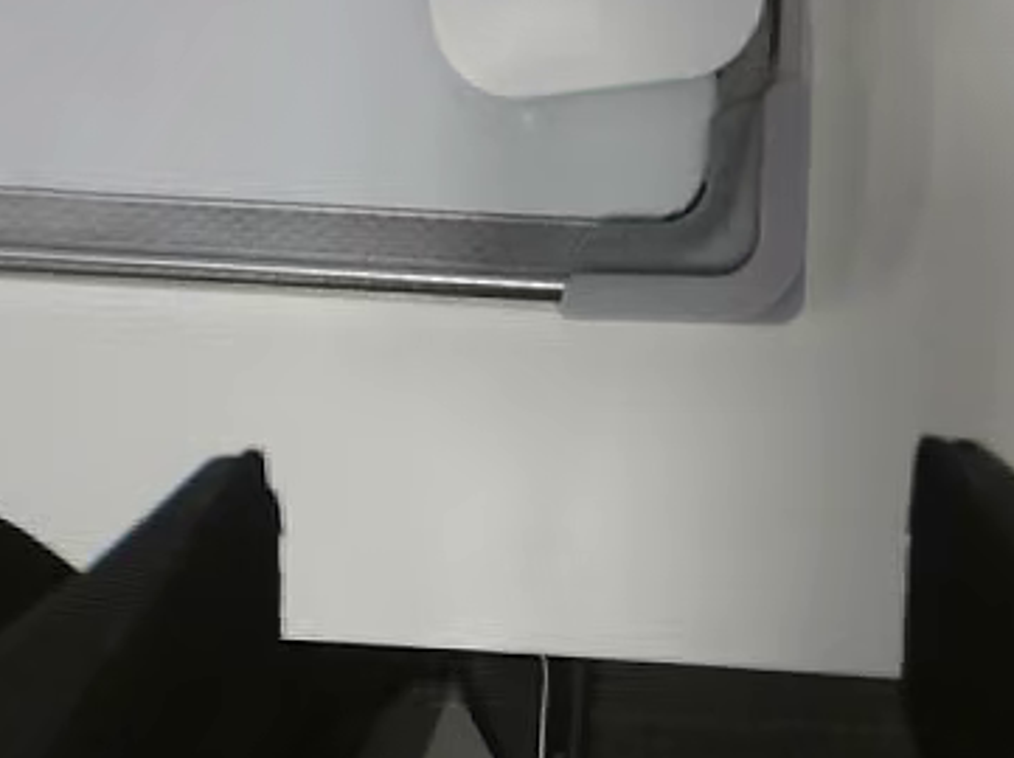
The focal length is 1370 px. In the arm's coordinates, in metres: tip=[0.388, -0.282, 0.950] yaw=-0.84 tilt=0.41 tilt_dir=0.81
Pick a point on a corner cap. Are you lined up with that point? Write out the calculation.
Corner cap: pixel (751, 234)
Where the gripper would land: (599, 361)
Error right in the picture ~ 0.030 m
Error up in the picture ~ 0.026 m
Picture right, in the arm's axes = (cos(yaw), sin(yaw)) = (cos(-0.84), sin(-0.84)) = (0.667, -0.745)
Picture up, in the arm's axes = (-sin(yaw), cos(yaw)) = (0.745, 0.667)
Move = error right * picture right + error up * picture up = 0.030 * (0.667, -0.745) + 0.026 * (0.745, 0.667) = (0.039, -0.005) m
Target = tip + move = (0.388, -0.282) + (0.039, -0.005) = (0.427, -0.287) m
Distance to move = sqrt(0.039**2 + (-0.005)**2) = 0.039 m
Lined up (within 0.02 m)? 0.039 >= 0.02, so no
